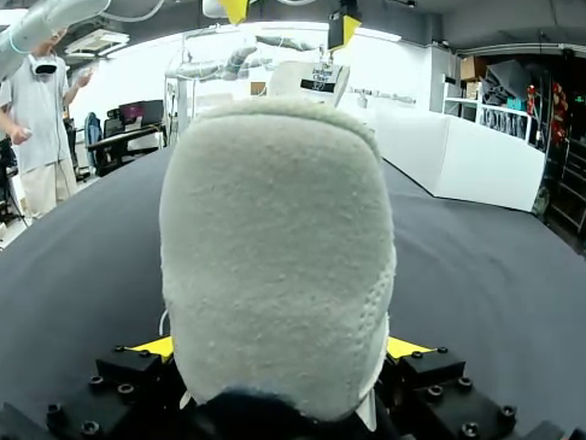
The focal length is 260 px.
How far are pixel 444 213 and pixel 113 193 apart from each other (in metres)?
0.526

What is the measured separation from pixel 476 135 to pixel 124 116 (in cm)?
536.5

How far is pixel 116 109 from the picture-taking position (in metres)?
3.601

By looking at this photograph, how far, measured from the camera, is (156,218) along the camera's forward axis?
269 mm

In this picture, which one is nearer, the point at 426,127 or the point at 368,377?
the point at 368,377

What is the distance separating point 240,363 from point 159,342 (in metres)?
0.052

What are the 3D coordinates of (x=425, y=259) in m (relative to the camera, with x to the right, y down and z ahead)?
(0.125, 0.035, 0.214)

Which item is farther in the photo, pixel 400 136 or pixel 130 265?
pixel 400 136

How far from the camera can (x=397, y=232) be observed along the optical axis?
0.857ft

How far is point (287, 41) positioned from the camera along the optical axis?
4.266 feet

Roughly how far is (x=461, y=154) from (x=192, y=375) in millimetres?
446

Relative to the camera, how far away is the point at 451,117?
318 millimetres

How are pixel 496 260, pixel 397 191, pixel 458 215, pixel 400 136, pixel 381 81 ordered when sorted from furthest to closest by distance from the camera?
pixel 381 81 > pixel 400 136 > pixel 397 191 > pixel 458 215 > pixel 496 260

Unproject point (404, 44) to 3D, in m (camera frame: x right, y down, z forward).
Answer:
(2.128, -3.397, 3.619)

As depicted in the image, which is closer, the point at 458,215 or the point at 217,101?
the point at 458,215

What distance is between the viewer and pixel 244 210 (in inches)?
2.22

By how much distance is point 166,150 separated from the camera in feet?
2.275

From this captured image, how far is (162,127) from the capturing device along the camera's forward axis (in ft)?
6.318

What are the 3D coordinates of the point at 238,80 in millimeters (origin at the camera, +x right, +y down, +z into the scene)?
(-409, -1096, 1723)

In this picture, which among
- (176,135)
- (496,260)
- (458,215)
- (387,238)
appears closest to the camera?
(387,238)

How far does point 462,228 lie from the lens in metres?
0.281

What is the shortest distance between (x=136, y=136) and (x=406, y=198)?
1.986 m

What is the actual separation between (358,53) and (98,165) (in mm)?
4372
